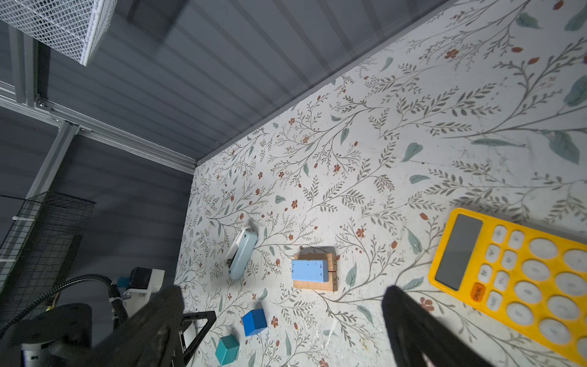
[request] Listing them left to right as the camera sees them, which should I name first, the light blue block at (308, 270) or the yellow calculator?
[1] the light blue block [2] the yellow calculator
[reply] [1] the light blue block
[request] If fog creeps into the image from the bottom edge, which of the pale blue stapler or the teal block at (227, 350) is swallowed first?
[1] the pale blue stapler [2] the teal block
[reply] [2] the teal block
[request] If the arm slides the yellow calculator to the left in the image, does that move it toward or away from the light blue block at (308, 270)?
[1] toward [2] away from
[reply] [1] toward
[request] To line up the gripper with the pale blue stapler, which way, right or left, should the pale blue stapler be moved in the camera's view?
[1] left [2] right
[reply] [2] right
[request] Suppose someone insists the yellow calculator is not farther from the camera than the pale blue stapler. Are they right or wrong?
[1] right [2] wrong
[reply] [1] right
